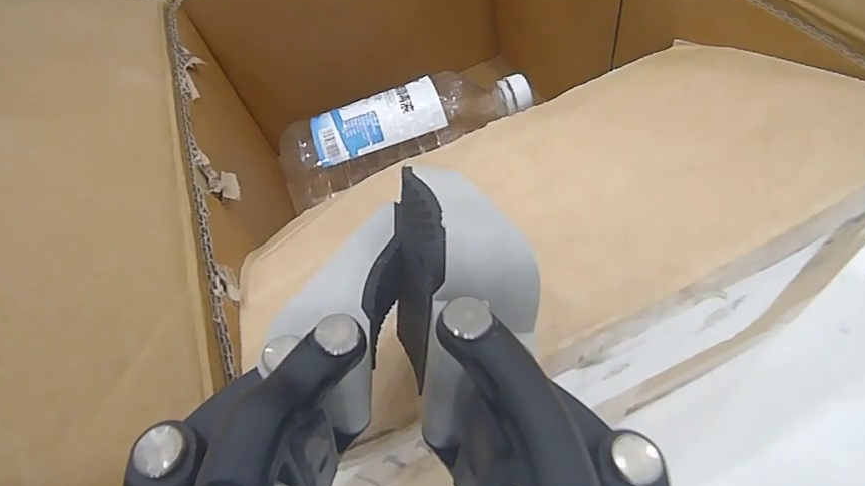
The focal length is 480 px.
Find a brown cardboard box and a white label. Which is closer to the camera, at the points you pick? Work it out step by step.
Brown cardboard box: at (44, 235), depth ≈ 14.9 cm
White label: at (392, 117), depth ≈ 33.4 cm
Compare the depths: 14.9 < 33.4
Closer to the camera: brown cardboard box
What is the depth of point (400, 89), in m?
0.349
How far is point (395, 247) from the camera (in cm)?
10.9
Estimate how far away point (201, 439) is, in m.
0.074
